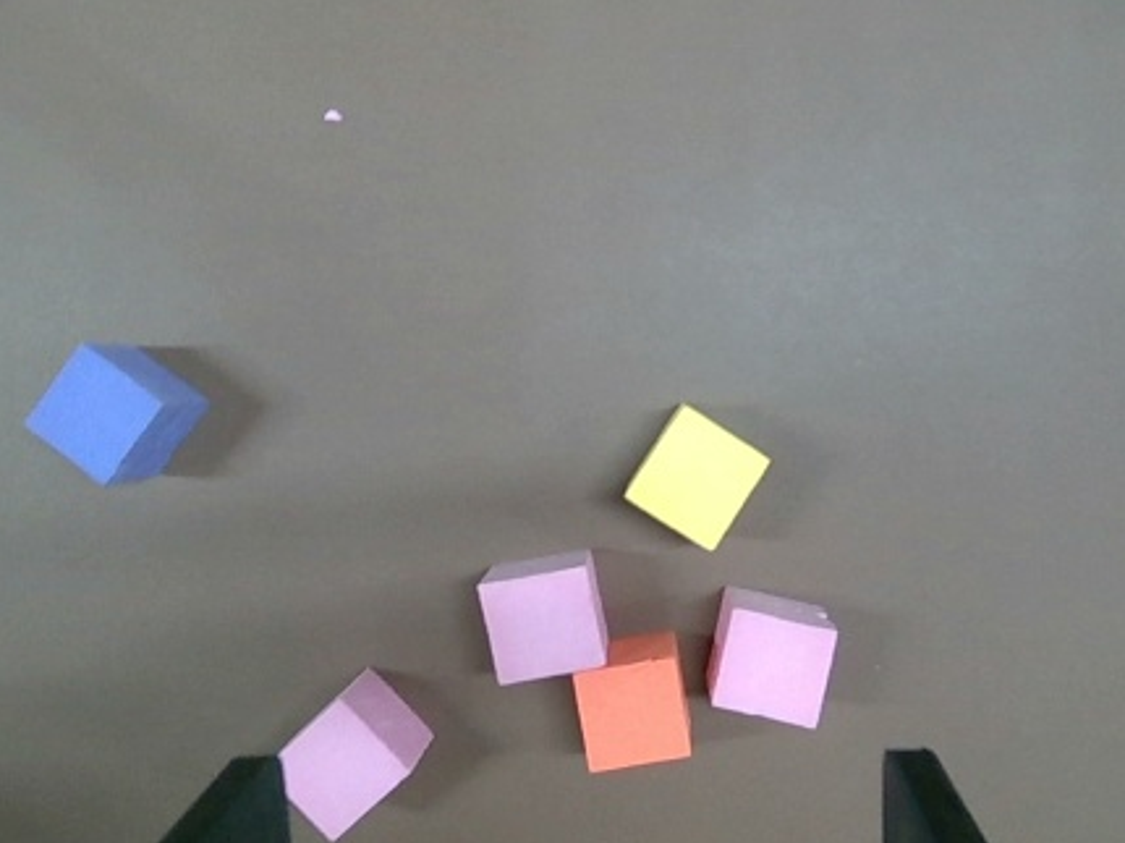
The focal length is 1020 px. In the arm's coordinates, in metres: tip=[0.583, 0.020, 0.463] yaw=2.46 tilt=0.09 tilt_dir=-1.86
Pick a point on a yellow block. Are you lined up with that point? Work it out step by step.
Yellow block: at (697, 472)
Going straight down, the gripper lands at: (655, 480)
Gap right in the picture ≈ 0.023 m
Gap up in the picture ≈ 0.005 m
Picture right, in the arm's axes = (cos(yaw), sin(yaw)) = (cos(2.46), sin(2.46)) = (-0.777, 0.630)
Picture up, in the arm's axes = (-sin(yaw), cos(yaw)) = (-0.630, -0.777)
Move = gap right × picture right + gap up × picture up = 0.023 × (-0.777, 0.630) + 0.005 × (-0.630, -0.777) = (-0.021, 0.011) m
Target = tip + move = (0.583, 0.020) + (-0.021, 0.011) = (0.562, 0.031) m
Length of the move = √((-0.021)² + 0.011²) = 0.024 m
Lined up (within 0.02 m)? 0.024 ≥ 0.02, so no
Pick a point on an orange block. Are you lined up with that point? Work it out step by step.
Orange block: at (634, 708)
Going straight down, the gripper lands at: (655, 480)
Gap right in the picture ≈ -0.014 m
Gap up in the picture ≈ -0.131 m
Picture right, in the arm's axes = (cos(yaw), sin(yaw)) = (cos(2.46), sin(2.46)) = (-0.777, 0.630)
Picture up, in the arm's axes = (-sin(yaw), cos(yaw)) = (-0.630, -0.777)
Move = gap right × picture right + gap up × picture up = -0.014 × (-0.777, 0.630) + (-0.131) × (-0.630, -0.777) = (0.093, 0.093) m
Target = tip + move = (0.583, 0.020) + (0.093, 0.093) = (0.676, 0.113) m
Length of the move = √(0.093² + 0.093²) = 0.132 m
Lined up (within 0.02 m)? 0.132 ≥ 0.02, so no
